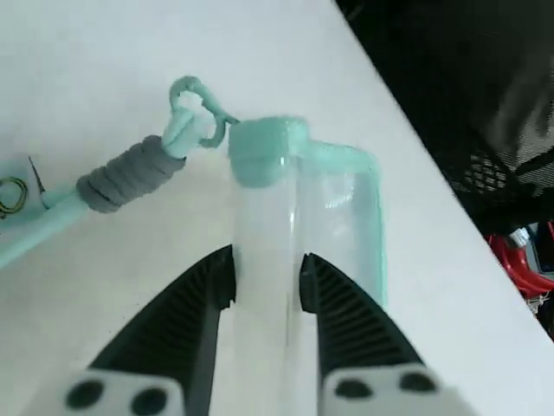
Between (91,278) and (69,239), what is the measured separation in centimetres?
2.0

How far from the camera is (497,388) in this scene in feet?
1.04

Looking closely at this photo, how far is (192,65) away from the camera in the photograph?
0.25 meters

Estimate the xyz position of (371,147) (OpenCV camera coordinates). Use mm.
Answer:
(71, -51, 328)

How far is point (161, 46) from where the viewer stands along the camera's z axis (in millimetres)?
242

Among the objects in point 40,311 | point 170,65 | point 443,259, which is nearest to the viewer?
point 40,311

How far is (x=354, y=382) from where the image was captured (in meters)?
0.08

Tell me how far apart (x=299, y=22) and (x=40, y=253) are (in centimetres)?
26.2

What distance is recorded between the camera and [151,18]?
24.5 centimetres

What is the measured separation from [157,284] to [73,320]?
0.04m

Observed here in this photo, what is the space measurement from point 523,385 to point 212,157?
0.33m

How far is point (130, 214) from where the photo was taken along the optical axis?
0.20 meters

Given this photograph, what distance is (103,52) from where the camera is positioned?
0.22m

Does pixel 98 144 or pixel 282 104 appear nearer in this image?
pixel 98 144

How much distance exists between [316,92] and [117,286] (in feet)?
0.68

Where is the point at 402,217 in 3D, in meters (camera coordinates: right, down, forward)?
(0.096, 0.007, 0.321)

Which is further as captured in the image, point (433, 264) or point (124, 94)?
point (433, 264)

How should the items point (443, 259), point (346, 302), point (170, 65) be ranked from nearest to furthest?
point (346, 302) → point (170, 65) → point (443, 259)

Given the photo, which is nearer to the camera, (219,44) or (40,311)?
(40,311)

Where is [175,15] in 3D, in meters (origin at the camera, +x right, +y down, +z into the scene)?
(-0.073, -0.126, 0.256)

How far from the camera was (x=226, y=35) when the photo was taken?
0.28m

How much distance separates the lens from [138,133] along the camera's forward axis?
21.5 centimetres

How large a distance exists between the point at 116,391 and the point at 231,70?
0.23 metres
